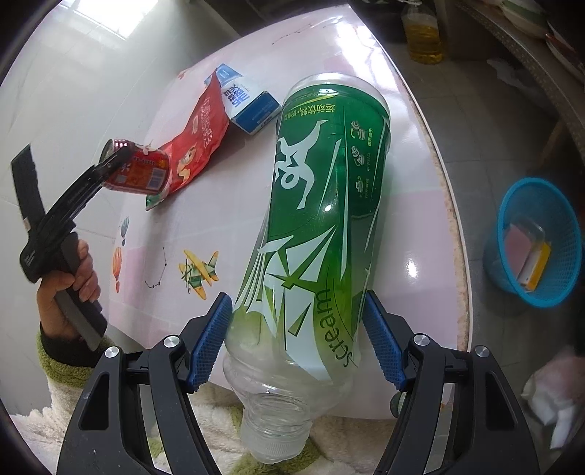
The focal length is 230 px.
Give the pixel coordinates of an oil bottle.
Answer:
[424, 37]

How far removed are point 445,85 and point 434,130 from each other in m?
0.276

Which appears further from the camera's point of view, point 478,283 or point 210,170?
point 478,283

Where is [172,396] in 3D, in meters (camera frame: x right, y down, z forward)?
(-0.036, 0.044, 0.044)

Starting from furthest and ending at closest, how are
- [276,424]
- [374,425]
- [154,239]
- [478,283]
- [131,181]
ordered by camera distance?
1. [478,283]
2. [154,239]
3. [131,181]
4. [374,425]
5. [276,424]

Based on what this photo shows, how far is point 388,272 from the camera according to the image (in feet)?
0.416

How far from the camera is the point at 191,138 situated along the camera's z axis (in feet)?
0.958

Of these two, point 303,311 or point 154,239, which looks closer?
point 303,311

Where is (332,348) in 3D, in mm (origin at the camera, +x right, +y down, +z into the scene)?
(13, 42, 80)

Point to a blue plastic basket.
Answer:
[512, 270]

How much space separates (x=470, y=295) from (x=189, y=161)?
34.1 centimetres

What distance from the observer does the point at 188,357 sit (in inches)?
2.55

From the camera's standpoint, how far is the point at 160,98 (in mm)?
534

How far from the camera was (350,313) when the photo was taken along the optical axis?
0.289 ft

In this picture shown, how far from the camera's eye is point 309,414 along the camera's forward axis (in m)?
0.079

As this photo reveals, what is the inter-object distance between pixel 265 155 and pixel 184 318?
0.611ft

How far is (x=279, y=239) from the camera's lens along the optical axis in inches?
3.53

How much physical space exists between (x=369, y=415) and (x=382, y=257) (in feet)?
0.346

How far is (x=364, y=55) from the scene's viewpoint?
0.184 meters

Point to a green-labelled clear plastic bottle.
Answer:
(321,219)
